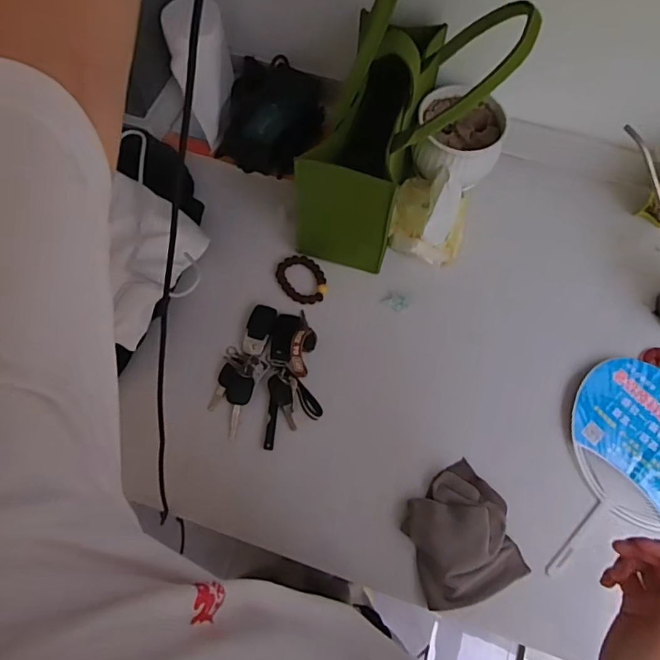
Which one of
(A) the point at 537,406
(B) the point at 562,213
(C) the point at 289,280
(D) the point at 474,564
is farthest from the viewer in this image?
(B) the point at 562,213

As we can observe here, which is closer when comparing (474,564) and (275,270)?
(474,564)

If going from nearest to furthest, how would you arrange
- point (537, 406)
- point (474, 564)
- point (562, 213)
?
point (474, 564), point (537, 406), point (562, 213)

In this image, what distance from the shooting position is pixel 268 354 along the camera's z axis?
0.684 metres

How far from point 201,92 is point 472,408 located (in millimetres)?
593

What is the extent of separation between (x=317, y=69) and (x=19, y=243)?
77.1cm

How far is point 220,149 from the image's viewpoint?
79.3 centimetres

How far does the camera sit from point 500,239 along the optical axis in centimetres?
78.5

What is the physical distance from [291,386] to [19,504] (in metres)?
0.493

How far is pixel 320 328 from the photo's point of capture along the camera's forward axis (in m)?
0.717

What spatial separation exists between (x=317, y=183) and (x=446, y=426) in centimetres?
35.6

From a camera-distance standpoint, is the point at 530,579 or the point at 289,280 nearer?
the point at 530,579

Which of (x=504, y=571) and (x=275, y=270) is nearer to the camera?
(x=504, y=571)

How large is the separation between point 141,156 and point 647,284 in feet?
2.509

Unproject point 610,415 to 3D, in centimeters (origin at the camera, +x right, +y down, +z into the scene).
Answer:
(36.9, 11.2, 65.9)

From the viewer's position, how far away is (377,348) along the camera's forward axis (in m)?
0.717

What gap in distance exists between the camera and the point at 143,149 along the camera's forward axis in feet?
2.322

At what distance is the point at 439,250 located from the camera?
2.408ft

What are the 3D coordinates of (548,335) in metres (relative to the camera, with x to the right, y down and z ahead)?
(0.301, 0.008, 0.692)

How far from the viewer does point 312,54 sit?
32.42 inches

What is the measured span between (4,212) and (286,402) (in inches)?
19.93

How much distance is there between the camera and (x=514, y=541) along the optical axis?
0.604 metres

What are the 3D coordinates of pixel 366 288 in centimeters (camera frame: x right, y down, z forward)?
(5.4, -6.0, 73.3)
